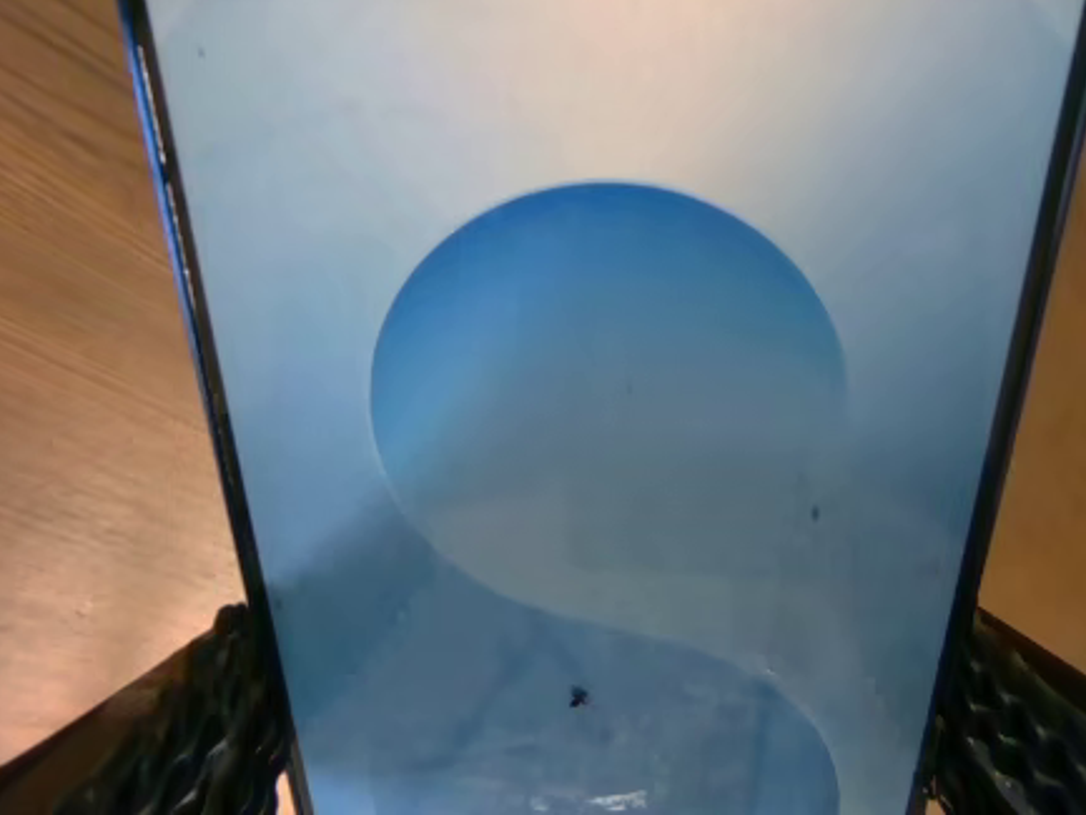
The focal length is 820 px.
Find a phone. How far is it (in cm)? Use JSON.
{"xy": [610, 166], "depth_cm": 6.9}
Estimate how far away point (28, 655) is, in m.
0.294
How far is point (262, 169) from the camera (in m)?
0.069
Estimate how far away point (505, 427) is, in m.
0.078
